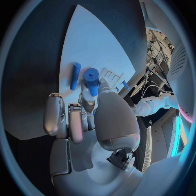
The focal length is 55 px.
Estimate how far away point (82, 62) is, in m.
0.100
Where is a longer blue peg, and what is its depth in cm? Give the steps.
Location: (75, 75)
Endpoints: (72, 90), (77, 62)
Apparent size = sqrt((77 - 72)^2 + (90 - 62)^2) = 28 px
Real size ≈ 5.2 cm
Depth = focal length * real size / apparent size = 55 * 5.2 / 28 = 10.2 cm
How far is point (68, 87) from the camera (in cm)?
12.4
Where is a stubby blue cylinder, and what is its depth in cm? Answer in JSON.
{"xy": [91, 77], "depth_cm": 11.6}
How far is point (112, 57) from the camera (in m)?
0.128
